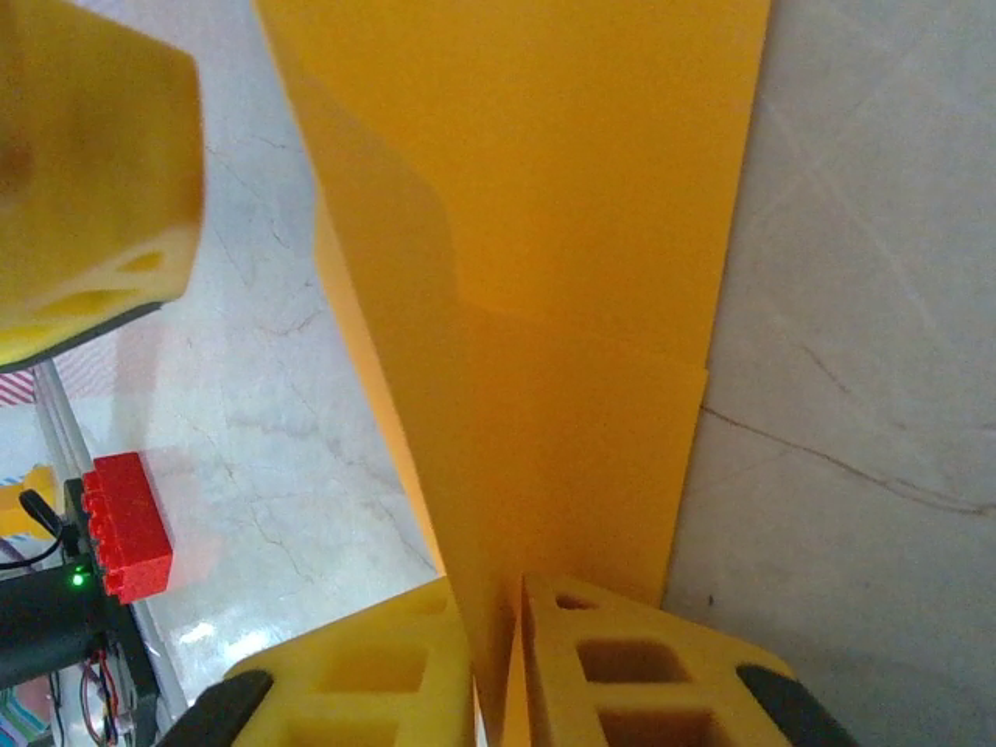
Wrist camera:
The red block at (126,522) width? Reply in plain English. The physical width of the red block at (126,522) comes out to 2.9 centimeters.
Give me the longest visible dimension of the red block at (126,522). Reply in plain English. Judging from the image, the red block at (126,522) is about 6.8 centimeters long.
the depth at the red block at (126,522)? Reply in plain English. In this image, the depth of the red block at (126,522) is roughly 27.7 centimeters.
